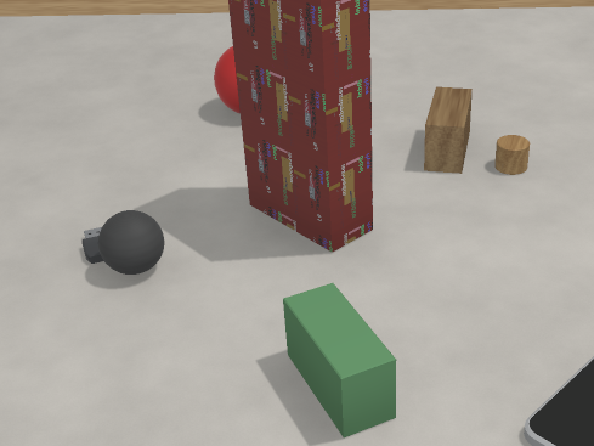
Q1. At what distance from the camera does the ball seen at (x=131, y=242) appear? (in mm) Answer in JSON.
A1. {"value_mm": 530}

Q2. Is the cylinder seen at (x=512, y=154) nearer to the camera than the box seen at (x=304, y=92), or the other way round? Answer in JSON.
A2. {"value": "box"}

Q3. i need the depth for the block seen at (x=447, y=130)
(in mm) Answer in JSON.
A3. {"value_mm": 622}

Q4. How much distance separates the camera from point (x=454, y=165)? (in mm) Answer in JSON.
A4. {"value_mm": 636}

